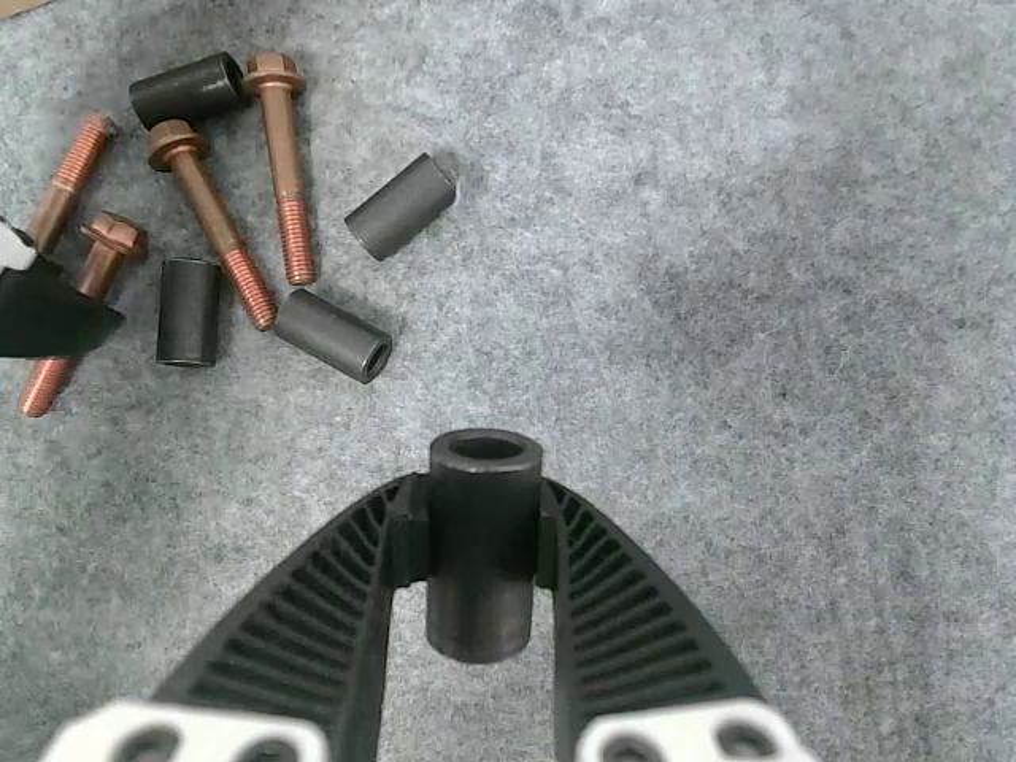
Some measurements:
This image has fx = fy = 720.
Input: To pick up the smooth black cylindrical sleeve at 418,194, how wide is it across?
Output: 1.7 cm
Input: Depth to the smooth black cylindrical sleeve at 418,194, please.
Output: 22.4 cm
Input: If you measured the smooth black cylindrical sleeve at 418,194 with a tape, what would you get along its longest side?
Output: 3.4 cm
